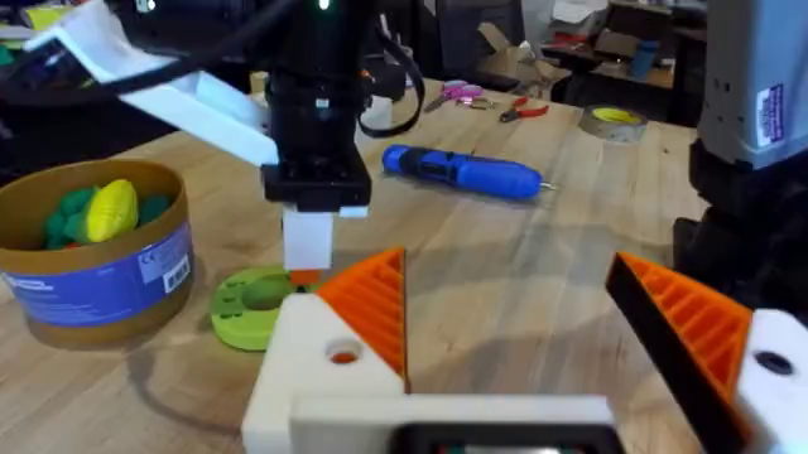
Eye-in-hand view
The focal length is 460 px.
**What gripper opening do I need for the blue screwdriver in centimeters? Answer in a sentence.**
The physical width of the blue screwdriver comes out to 4.4 cm.

**dist the disc @ column 246, row 309 to the tape roll @ column 616, row 122 in centimeters? Answer in a sentence.**
The straight-line distance between the disc and the tape roll is 67.0 cm.

**Please compute the straight-line distance between the blue screwdriver @ column 461, row 173 and the bucket @ column 94, row 273. Measure in centimeters. Answer in a sentence.**
The segment joining the blue screwdriver and the bucket has a length of 39.9 cm.

